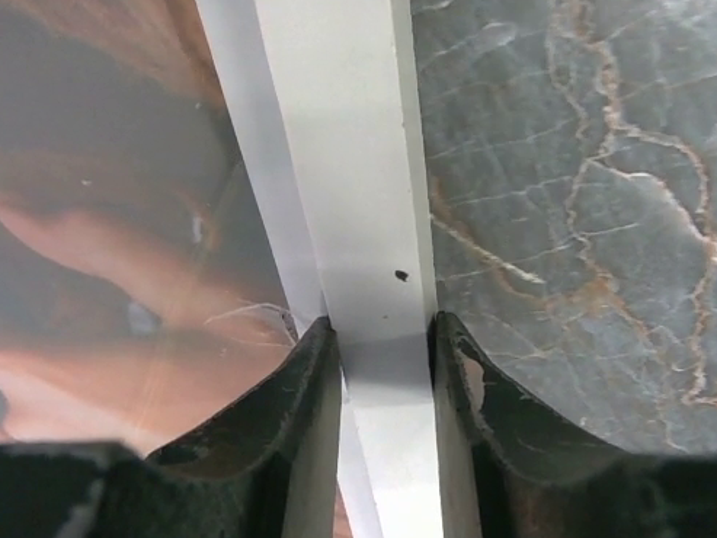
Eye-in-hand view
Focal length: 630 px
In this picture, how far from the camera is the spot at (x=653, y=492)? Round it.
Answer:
3 cm, roughly.
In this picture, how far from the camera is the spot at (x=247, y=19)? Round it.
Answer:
11 cm, roughly.
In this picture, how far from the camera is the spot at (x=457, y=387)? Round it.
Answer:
10 cm, roughly.
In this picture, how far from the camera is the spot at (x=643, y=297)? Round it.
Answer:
14 cm, roughly.
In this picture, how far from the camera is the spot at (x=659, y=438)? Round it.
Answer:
17 cm, roughly.
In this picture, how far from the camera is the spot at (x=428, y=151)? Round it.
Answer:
12 cm, roughly.
